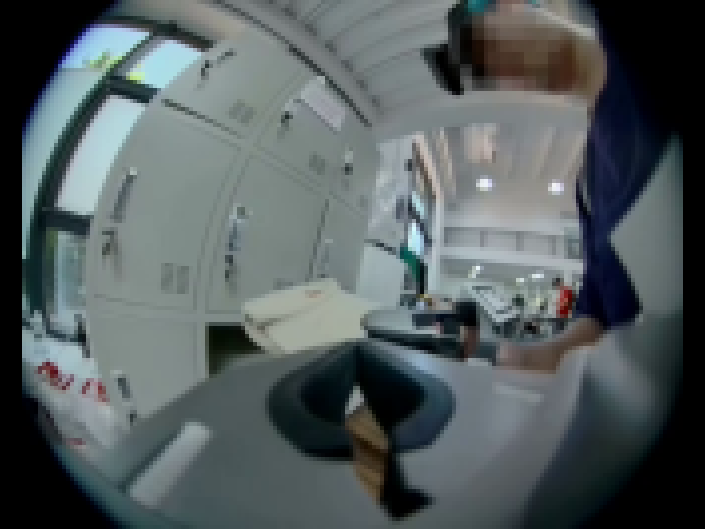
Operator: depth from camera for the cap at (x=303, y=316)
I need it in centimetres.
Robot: 20.0
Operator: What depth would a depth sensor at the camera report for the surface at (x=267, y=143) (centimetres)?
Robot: 33.5
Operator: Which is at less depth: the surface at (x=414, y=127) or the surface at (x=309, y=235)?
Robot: surface at (x=309, y=235)
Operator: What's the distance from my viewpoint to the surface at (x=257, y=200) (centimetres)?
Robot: 35.5
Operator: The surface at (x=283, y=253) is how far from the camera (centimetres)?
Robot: 43.6
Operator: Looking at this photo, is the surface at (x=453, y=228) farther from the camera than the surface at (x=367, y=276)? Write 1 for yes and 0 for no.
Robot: 1
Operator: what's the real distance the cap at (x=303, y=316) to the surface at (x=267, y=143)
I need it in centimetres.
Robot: 46.6
